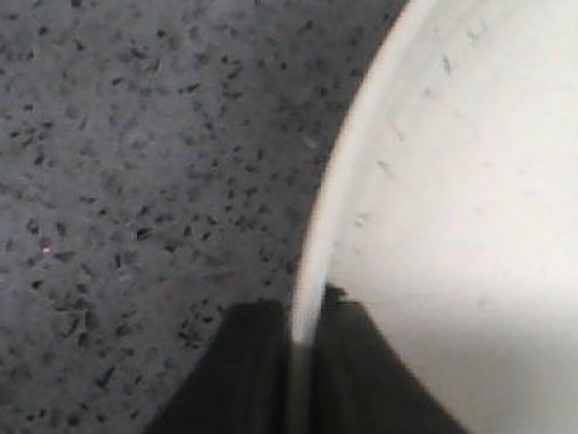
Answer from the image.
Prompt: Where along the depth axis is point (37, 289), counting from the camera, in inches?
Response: About 6.3 in

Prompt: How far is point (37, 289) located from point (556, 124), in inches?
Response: About 4.1 in

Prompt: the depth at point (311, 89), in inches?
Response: About 6.8 in

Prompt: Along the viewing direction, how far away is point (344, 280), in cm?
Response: About 14.1 cm

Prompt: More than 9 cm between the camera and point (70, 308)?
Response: Yep

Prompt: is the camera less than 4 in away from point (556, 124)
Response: Nope

